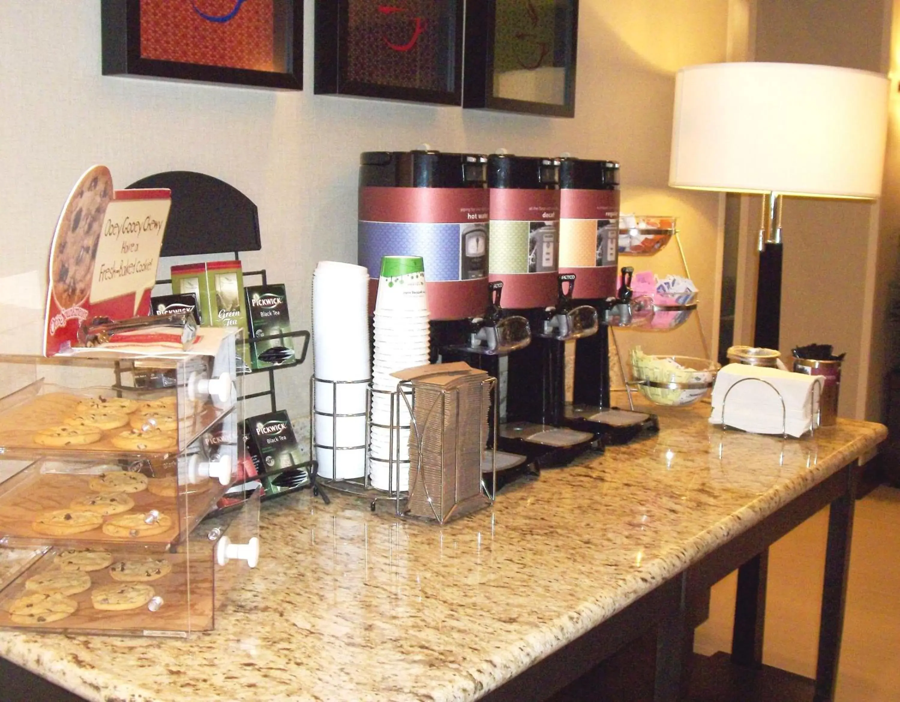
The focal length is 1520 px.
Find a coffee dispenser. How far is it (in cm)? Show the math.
Location: (528, 310)
Edges: (520, 157), (536, 464)
Size in the image = sqrt((536 - 520)^2 + (464 - 157)^2) = 307 px
Real size ≈ 55.8 cm
Depth = focal length * real size / size in the image = 1520 * 55.8 / 307 = 276.3 cm
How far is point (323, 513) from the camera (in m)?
2.430
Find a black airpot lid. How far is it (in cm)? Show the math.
Location: (422, 169)
Edges: (359, 168), (486, 171)
Size in the image = sqrt((486 - 359)^2 + (171 - 168)^2) = 127 px
Real size ≈ 21.3 cm
Depth = focal length * real size / size in the image = 1520 * 21.3 / 127 = 254.9 cm
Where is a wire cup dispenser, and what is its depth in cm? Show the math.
Location: (421, 436)
Edges: (310, 432), (495, 464)
Size in the image = sqrt((495 - 310)^2 + (464 - 432)^2) = 188 px
Real size ≈ 29.7 cm
Depth = focal length * real size / size in the image = 1520 * 29.7 / 188 = 240.1 cm
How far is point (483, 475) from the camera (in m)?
2.522
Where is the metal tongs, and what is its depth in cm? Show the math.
Location: (112, 328)
Edges: (78, 331), (196, 325)
Size in the image = sqrt((196 - 78)^2 + (331 - 325)^2) = 118 px
Real size ≈ 16.3 cm
Depth = focal length * real size / size in the image = 1520 * 16.3 / 118 = 210.0 cm
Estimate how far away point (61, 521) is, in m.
2.006
